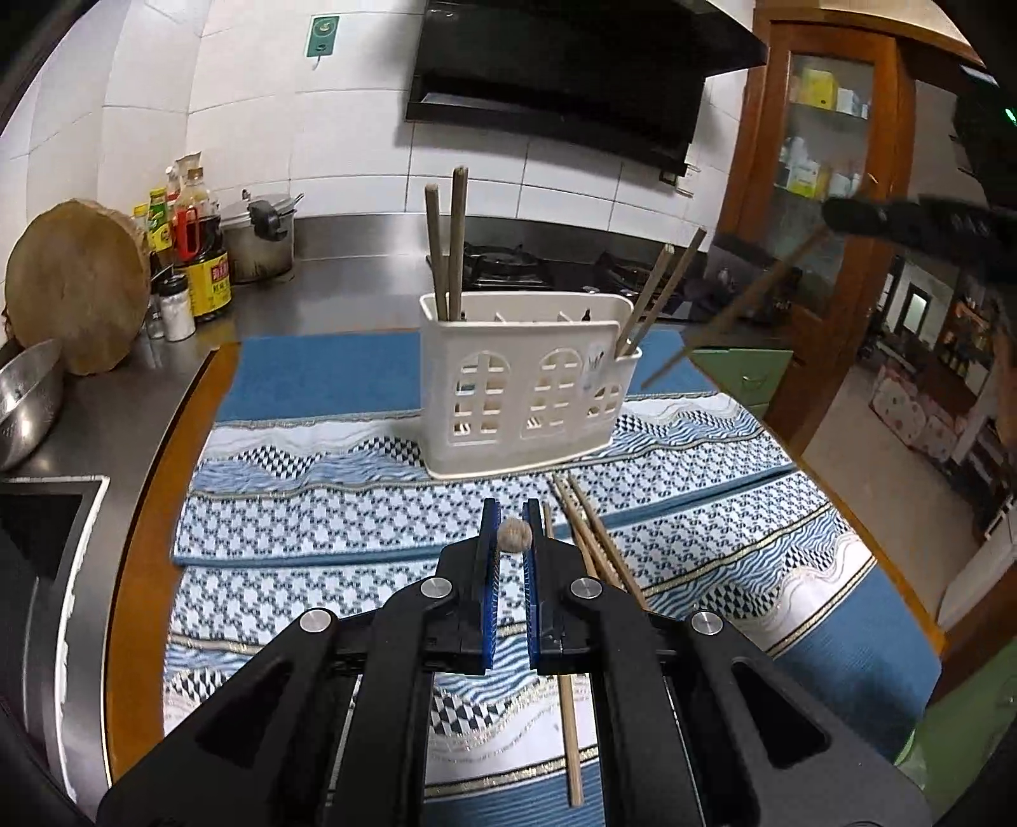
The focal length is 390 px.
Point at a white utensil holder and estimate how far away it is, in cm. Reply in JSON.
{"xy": [527, 388], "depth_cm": 30.2}
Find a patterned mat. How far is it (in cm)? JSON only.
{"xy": [305, 521], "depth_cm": 26.3}
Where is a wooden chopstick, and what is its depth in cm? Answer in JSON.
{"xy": [572, 731], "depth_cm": 17.2}
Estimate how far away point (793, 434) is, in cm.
114.4
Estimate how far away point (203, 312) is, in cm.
53.3
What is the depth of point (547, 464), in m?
0.362
